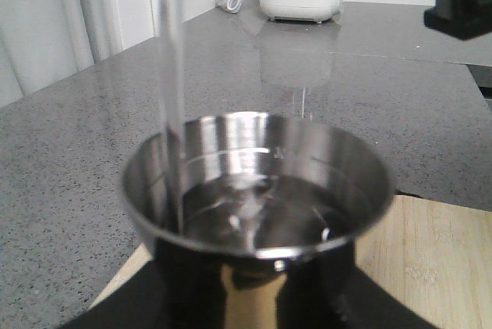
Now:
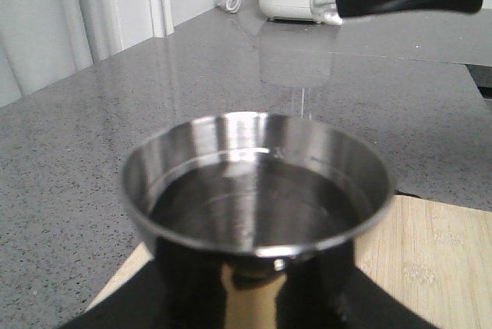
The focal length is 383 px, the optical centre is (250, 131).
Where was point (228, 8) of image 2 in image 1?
[228, 8]
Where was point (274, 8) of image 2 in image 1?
[274, 8]
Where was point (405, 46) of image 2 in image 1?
[405, 46]
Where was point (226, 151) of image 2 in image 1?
moved
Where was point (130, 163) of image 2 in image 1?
moved
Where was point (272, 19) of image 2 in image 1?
[273, 19]
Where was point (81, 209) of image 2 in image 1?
[83, 208]
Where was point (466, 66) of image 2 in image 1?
[467, 66]
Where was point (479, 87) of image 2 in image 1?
[480, 87]
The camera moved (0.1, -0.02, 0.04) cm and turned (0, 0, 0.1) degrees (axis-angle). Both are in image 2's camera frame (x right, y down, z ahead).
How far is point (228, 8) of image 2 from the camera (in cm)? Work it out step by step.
Same point in image 1: (228, 8)
Lens distortion: small
Corrected for the turn = (228, 8) rotated by (0, 0, -0.1) degrees = (228, 8)
Shift in x = 228 - 228 = 0 px, too small to triangulate
Estimated depth ≈ 109.9 cm
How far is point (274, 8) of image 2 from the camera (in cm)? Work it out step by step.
Same point in image 1: (274, 8)
Lens distortion: small
Corrected for the turn = (274, 8) rotated by (0, 0, -0.1) degrees = (274, 8)
Shift in x = 274 - 274 = 0 px, too small to triangulate
Estimated depth ≈ 99.0 cm
